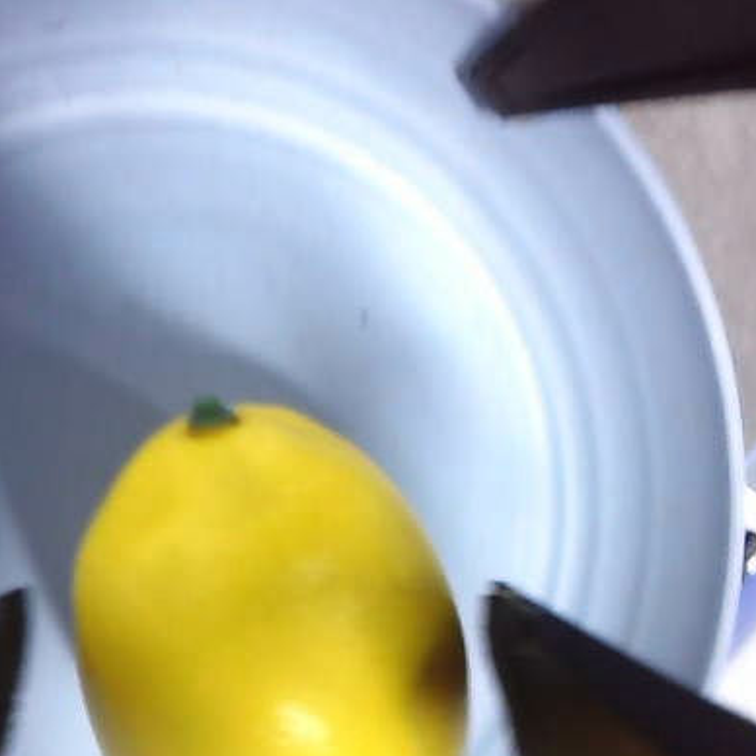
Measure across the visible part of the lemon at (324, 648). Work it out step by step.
Actual span ≈ 5.7 cm
Opposite edges: (76, 648), (464, 648)
Span in pixels = 464 - 76 = 388 px
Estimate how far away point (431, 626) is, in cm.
12.3
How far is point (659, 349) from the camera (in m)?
0.21
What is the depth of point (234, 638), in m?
0.11
